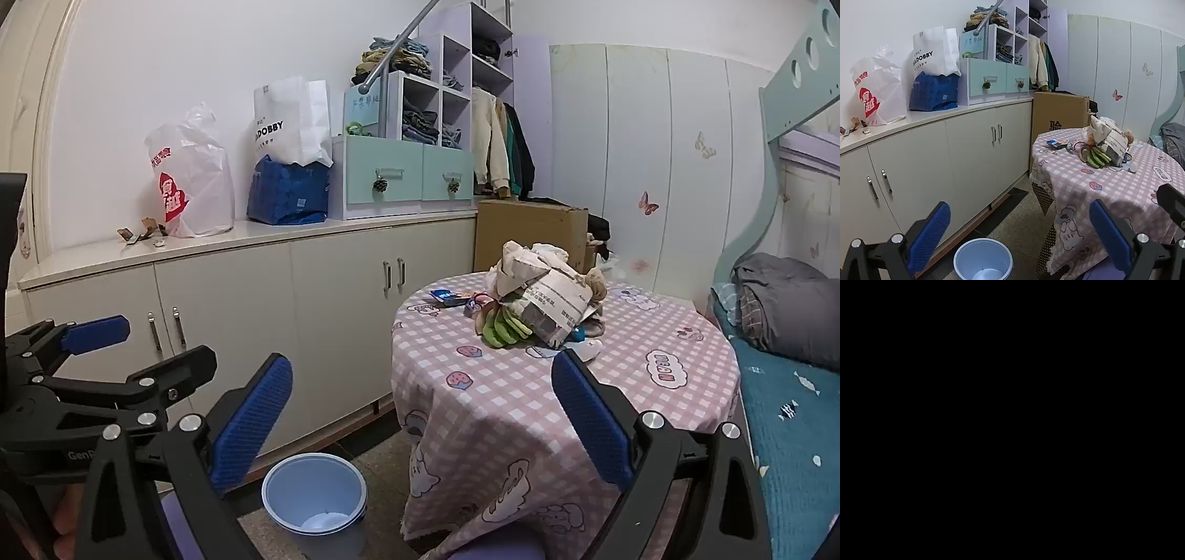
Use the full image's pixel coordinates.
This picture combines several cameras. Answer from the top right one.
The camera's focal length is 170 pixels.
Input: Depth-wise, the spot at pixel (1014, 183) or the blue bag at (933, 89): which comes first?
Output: The blue bag at (933, 89).
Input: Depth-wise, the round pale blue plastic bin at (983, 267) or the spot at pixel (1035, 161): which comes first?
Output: The spot at pixel (1035, 161).
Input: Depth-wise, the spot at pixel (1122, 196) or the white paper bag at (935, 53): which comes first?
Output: The spot at pixel (1122, 196).
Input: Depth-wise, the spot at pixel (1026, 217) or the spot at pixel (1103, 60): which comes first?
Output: The spot at pixel (1026, 217).
